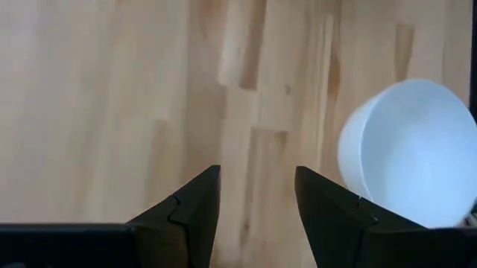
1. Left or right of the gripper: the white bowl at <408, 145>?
right
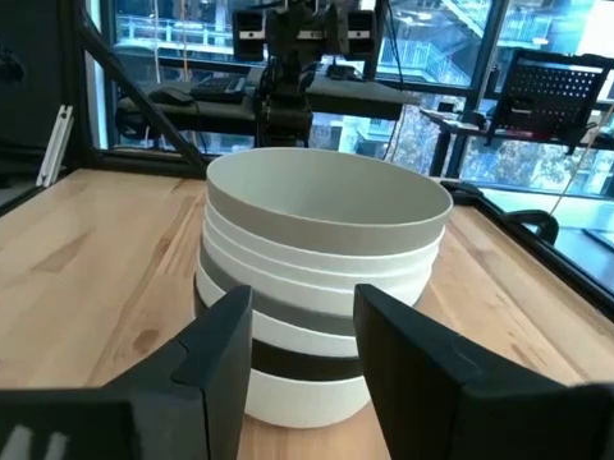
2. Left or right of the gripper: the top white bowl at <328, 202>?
right
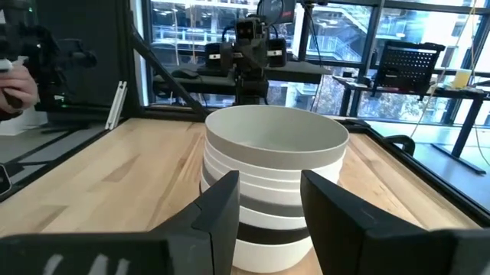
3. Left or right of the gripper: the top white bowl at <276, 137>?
right
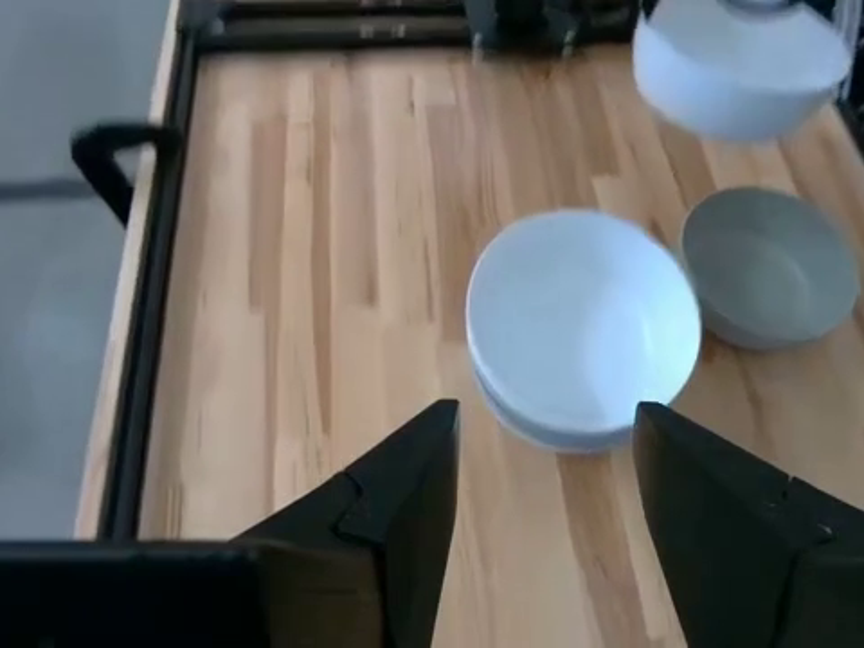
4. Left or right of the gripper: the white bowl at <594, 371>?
right
